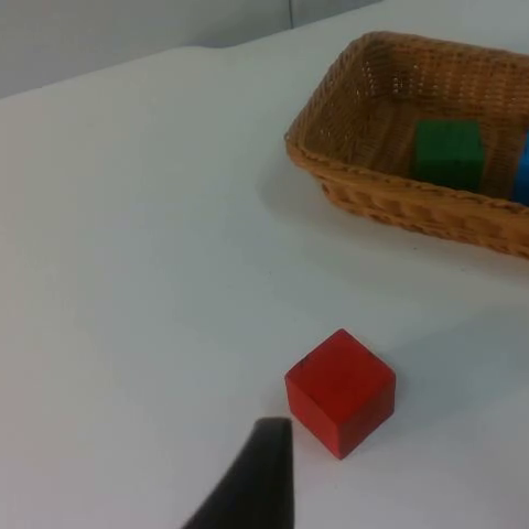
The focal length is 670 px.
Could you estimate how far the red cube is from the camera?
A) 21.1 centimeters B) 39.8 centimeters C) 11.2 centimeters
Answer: B
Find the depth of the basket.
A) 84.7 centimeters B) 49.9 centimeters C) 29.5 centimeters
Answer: B
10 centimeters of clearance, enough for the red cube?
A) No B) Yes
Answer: B
